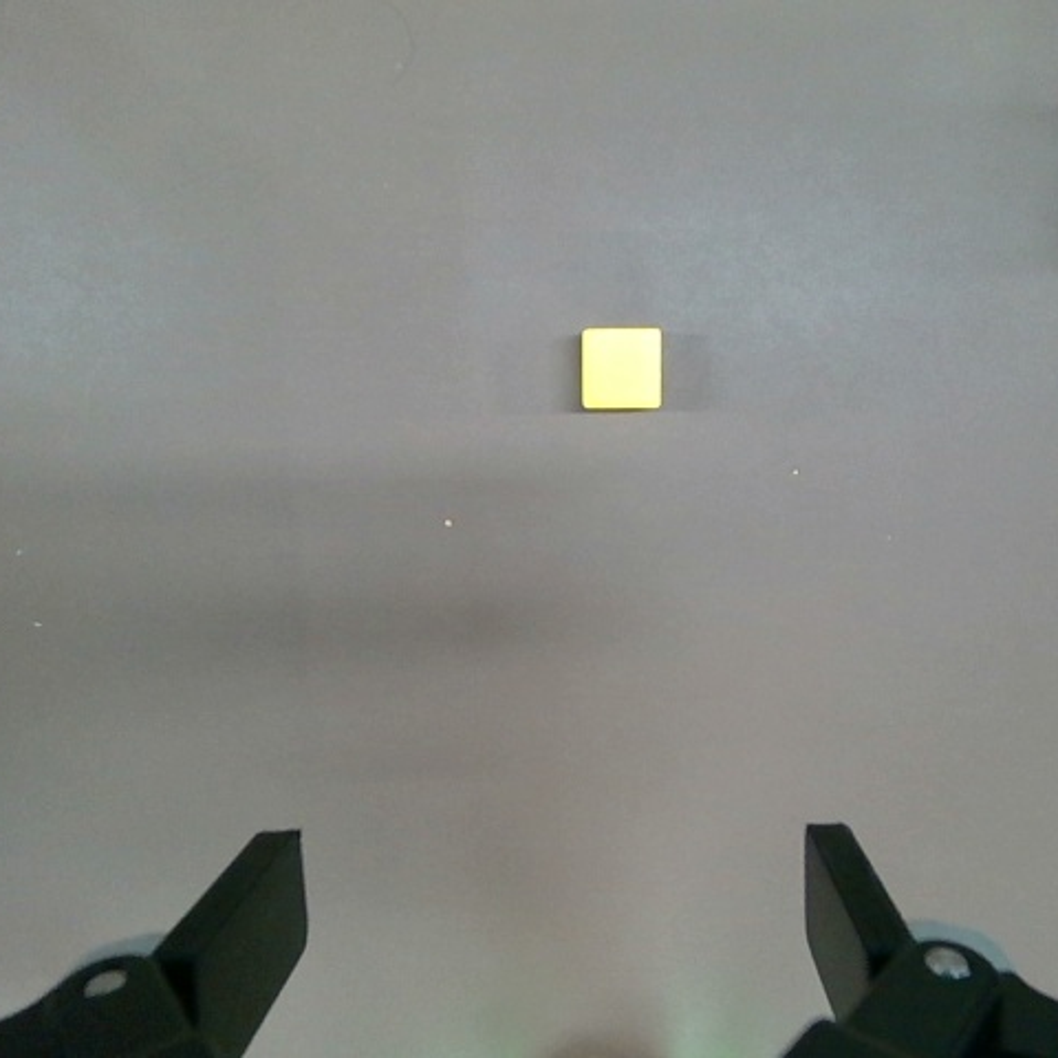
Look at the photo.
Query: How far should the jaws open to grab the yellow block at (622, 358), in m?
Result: 0.05 m.
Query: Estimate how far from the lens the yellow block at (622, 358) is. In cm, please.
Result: 53 cm.
